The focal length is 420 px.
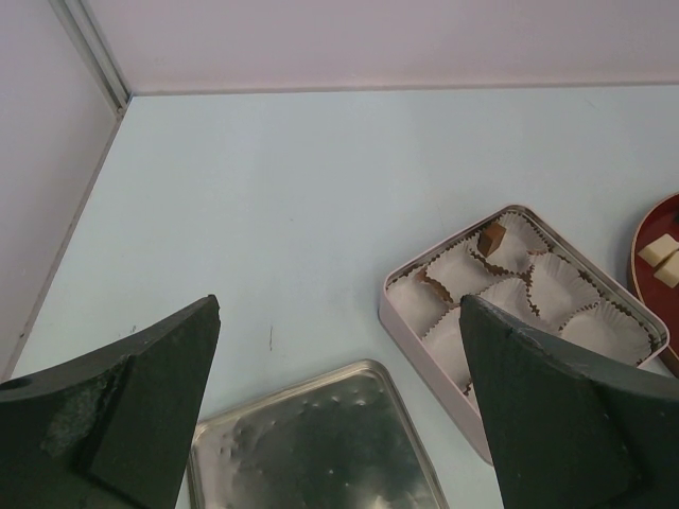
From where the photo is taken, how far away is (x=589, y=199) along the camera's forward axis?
0.49m

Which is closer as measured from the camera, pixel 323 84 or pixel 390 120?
pixel 390 120

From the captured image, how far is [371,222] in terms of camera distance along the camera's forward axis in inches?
18.63

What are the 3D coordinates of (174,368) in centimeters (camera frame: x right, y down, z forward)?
(-4.5, 3.0, 11.1)

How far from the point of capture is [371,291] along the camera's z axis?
16.74 inches

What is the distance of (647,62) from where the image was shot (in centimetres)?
59.5

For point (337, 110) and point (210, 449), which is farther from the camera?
point (337, 110)

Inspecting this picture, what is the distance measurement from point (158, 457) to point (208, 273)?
0.35m

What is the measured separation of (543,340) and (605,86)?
673mm

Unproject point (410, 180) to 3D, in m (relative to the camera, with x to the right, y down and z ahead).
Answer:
(0.082, -0.094, 0.508)

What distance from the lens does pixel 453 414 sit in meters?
0.35

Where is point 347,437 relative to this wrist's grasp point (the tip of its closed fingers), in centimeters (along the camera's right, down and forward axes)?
(0.5, 13.3, 19.7)

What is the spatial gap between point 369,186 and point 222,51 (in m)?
0.29

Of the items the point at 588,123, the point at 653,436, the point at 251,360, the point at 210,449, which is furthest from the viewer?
the point at 588,123

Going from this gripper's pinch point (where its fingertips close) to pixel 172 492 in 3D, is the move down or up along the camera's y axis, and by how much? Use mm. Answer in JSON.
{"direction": "down", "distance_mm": 45}

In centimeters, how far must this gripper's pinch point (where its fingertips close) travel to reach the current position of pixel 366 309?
26.8

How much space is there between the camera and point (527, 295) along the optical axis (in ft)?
1.25

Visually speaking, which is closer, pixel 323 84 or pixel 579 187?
pixel 579 187

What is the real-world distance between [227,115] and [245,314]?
12.44 inches

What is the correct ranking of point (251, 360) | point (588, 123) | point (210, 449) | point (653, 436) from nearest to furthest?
point (653, 436) → point (210, 449) → point (251, 360) → point (588, 123)

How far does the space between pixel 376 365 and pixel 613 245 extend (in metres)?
0.30

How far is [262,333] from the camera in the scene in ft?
1.32

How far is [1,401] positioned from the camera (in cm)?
6.0

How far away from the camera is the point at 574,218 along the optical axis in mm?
471

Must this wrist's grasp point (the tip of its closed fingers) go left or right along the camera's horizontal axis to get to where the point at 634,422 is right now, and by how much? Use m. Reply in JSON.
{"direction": "right", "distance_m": 0.044}

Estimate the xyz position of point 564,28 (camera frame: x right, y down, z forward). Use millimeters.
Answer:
(298, -309, 552)

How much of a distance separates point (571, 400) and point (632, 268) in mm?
404
